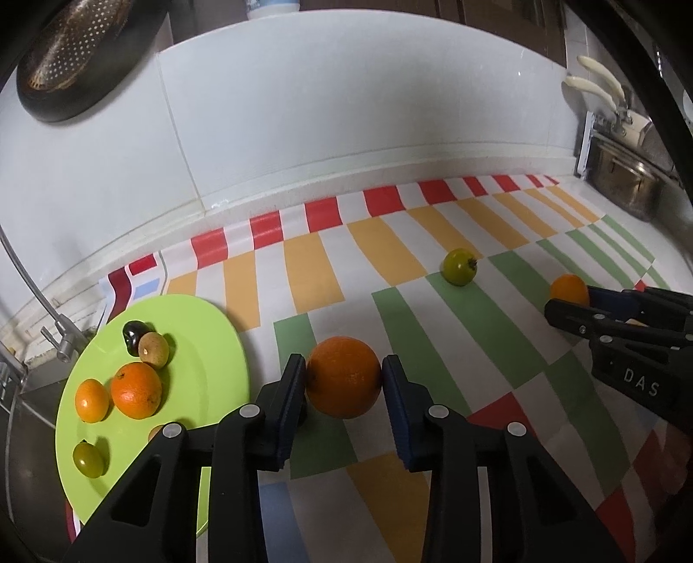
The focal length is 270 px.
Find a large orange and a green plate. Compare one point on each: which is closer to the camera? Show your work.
Large orange: at (342, 378), depth ≈ 10.7 cm
Green plate: at (205, 374), depth ≈ 15.6 cm
Comparison: 10.7 < 15.6
Answer: large orange
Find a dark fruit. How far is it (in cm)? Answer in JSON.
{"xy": [135, 329], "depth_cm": 16.8}
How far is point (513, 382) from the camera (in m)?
0.14
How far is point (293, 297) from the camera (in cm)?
21.4
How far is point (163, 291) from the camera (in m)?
0.25
